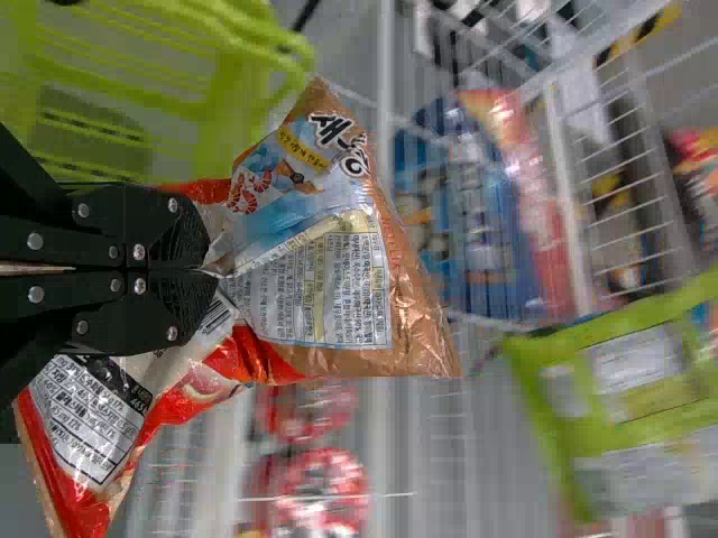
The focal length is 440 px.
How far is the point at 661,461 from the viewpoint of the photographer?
286 millimetres

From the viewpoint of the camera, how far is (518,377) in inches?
13.10

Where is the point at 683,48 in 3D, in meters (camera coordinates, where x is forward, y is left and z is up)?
(1.648, -1.201, 0.822)

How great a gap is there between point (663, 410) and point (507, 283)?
20.2 centimetres

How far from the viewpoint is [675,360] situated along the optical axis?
28.7 cm

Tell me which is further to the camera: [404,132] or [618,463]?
[404,132]

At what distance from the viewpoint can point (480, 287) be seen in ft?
1.516

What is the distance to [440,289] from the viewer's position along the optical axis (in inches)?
18.67

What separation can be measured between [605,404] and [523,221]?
0.237 m

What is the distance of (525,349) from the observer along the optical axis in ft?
1.078

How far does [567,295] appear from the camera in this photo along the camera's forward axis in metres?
0.477

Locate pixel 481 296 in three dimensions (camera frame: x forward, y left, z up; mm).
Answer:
(460, -122, -31)

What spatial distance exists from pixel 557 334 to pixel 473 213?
0.191m

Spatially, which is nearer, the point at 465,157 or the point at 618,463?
the point at 618,463

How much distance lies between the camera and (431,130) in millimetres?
511

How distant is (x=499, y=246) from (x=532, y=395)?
190 millimetres

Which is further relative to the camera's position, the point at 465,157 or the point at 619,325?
the point at 465,157

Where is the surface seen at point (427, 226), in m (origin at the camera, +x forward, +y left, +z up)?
(0.494, -0.071, 0.044)

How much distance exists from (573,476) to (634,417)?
6.1 cm

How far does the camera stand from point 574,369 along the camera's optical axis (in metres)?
0.310
